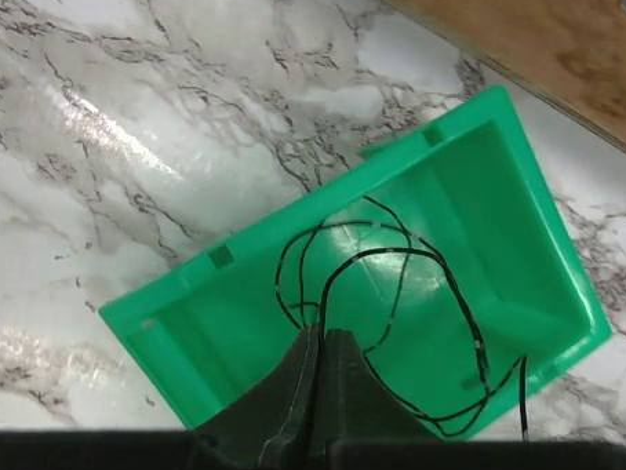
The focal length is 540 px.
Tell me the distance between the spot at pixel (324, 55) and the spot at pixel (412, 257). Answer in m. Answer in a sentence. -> A string stretched from the spot at pixel (324, 55) to the spot at pixel (412, 257) would measure 0.110 m.
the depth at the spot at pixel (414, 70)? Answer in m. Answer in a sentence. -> Seen from the camera, the spot at pixel (414, 70) lies at a depth of 0.280 m.
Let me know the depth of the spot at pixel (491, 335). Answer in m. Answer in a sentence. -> Along the camera's viewing axis, the spot at pixel (491, 335) is 0.265 m out.
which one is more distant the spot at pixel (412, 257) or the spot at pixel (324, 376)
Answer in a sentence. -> Ranking the spot at pixel (412, 257) and the spot at pixel (324, 376) by depth, the farther comes out as the spot at pixel (412, 257).
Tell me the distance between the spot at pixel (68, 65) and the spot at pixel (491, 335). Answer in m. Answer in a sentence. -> Measured point to point, the spot at pixel (68, 65) and the spot at pixel (491, 335) are 0.234 m apart.
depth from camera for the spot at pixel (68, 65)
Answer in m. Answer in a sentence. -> Looking through the camera, the spot at pixel (68, 65) is about 0.249 m away.
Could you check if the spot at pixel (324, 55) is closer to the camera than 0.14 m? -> Nope.
